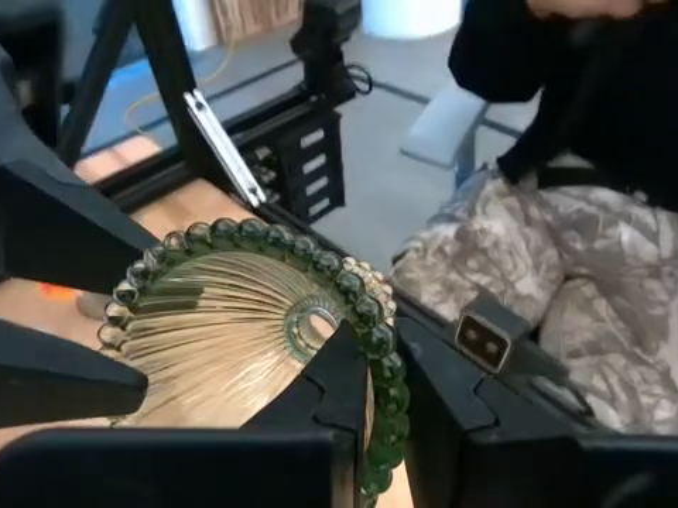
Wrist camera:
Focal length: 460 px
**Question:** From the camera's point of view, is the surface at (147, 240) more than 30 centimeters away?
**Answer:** nope

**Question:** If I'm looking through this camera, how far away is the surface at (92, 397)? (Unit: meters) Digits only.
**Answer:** 0.097

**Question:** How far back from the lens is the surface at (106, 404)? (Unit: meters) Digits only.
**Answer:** 0.100

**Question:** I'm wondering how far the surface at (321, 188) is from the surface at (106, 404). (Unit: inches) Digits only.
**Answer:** 28.2

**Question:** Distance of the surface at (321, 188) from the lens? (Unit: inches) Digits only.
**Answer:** 31.5

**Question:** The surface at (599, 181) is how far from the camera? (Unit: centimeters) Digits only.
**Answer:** 65.3

